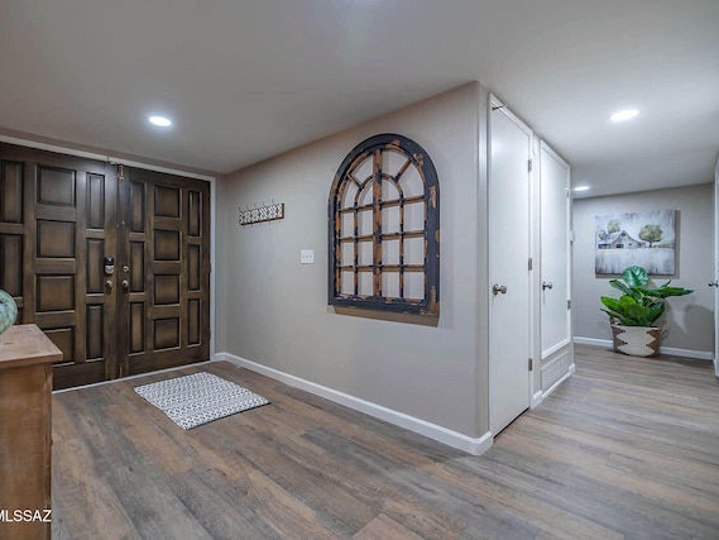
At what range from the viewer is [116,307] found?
11.2 feet

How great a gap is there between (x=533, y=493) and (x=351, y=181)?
7.45ft

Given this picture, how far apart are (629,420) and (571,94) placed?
2.34 metres

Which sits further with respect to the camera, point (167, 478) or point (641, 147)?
point (641, 147)

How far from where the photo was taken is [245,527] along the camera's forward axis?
1532mm

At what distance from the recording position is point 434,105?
7.79 feet

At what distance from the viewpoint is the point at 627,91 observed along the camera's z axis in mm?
2313

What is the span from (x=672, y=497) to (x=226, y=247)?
416cm

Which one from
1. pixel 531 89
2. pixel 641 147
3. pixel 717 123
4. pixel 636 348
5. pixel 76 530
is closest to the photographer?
pixel 76 530

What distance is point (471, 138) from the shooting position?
2.20 meters

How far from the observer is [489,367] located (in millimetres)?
2292

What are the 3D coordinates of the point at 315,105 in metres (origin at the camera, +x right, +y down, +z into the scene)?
(-0.31, -1.13, 2.47)

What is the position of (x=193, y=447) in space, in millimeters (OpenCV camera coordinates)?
(-1021, 1088, 2191)

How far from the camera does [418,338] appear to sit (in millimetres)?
2449

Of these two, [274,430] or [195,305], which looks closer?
[274,430]

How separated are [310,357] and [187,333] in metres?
1.63

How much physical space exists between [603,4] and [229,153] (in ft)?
9.81

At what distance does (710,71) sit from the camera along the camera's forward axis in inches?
81.8

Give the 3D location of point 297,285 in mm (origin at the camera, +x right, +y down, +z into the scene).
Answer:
(-582, 141, 3355)

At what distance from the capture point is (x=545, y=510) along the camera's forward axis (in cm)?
170

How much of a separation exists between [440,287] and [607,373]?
283cm

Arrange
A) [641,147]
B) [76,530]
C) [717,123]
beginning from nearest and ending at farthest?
[76,530] < [717,123] < [641,147]

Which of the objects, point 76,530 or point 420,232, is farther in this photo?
point 420,232
